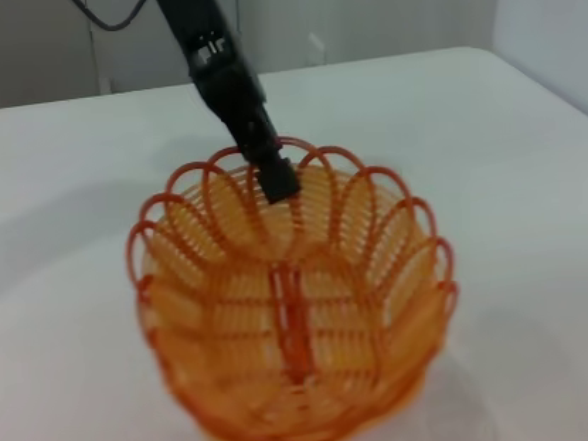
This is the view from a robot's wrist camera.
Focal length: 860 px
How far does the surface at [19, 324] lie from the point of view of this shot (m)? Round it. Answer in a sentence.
From the lens, the surface at [19, 324] is about 0.50 metres away.
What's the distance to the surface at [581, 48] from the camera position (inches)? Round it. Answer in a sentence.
Looking through the camera, the surface at [581, 48] is about 29 inches away.
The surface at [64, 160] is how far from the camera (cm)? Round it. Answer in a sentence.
The distance from the camera to the surface at [64, 160] is 66 centimetres.
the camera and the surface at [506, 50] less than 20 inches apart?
No.
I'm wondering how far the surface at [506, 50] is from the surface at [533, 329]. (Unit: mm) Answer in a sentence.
From the surface at [533, 329] to the surface at [506, 50] it is 423 millimetres.
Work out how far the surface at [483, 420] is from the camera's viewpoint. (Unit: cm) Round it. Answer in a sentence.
The surface at [483, 420] lies at roughly 45 centimetres from the camera.
